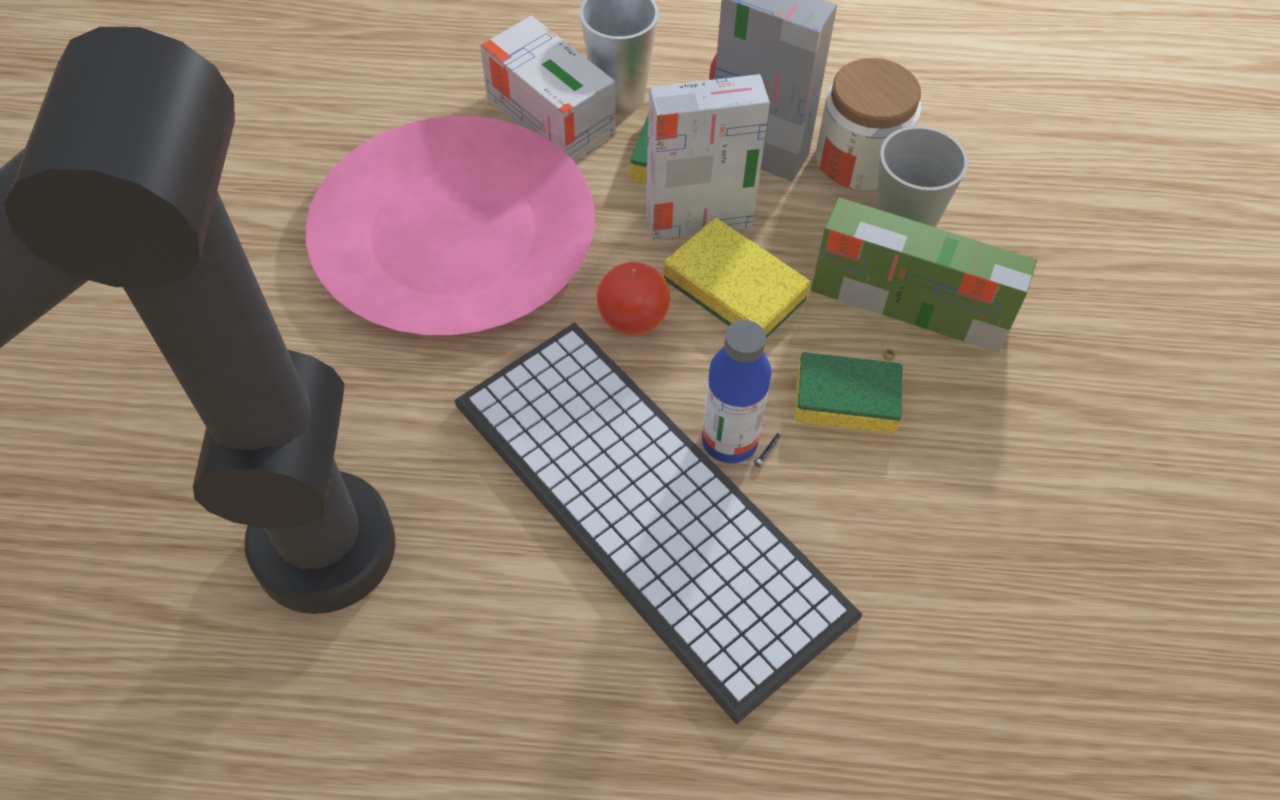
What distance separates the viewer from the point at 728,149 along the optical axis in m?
1.034

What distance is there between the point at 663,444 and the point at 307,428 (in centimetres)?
31.7

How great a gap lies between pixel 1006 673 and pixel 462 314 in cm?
54.3

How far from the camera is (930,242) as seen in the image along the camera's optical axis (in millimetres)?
1008

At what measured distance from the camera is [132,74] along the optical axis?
547 mm

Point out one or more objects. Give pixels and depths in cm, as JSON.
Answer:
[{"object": "sponge", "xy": [849, 392], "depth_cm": 99.9}, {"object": "bolt", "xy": [766, 451], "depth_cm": 99.0}]

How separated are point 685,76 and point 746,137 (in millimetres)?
247

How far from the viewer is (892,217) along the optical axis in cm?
102.3

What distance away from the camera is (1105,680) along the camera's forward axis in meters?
0.895

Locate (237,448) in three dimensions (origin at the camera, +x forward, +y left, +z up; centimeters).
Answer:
(74.4, 25.3, -3.1)

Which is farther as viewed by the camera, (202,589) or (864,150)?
(864,150)

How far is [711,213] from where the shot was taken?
1101mm

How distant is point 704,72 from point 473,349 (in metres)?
0.417

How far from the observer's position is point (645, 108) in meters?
1.214

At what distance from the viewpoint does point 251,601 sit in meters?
0.919

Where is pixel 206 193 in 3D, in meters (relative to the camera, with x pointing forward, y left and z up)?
(0.561, 0.205, 0.098)

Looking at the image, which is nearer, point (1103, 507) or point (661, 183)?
point (1103, 507)

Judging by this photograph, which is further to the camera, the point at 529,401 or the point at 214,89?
the point at 529,401
